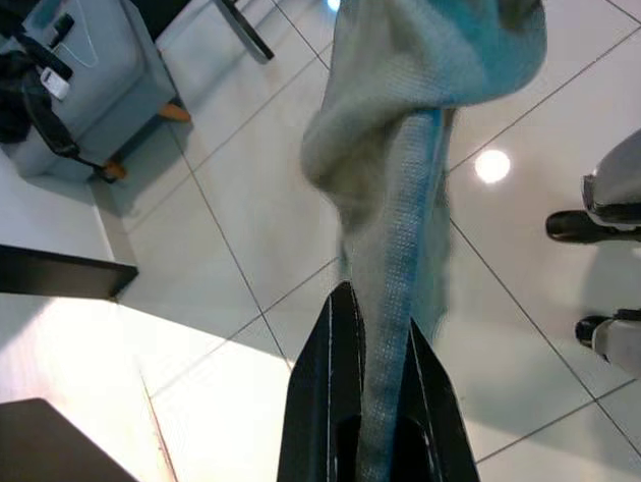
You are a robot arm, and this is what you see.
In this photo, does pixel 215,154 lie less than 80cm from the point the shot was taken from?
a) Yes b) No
b
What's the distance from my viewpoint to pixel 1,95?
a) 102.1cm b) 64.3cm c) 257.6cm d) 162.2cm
a
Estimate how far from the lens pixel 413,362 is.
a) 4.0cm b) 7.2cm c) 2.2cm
b
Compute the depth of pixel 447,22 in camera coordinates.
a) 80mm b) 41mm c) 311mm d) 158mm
a
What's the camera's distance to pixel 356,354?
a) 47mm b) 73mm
b
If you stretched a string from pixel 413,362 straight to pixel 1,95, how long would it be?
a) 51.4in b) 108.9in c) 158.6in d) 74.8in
a
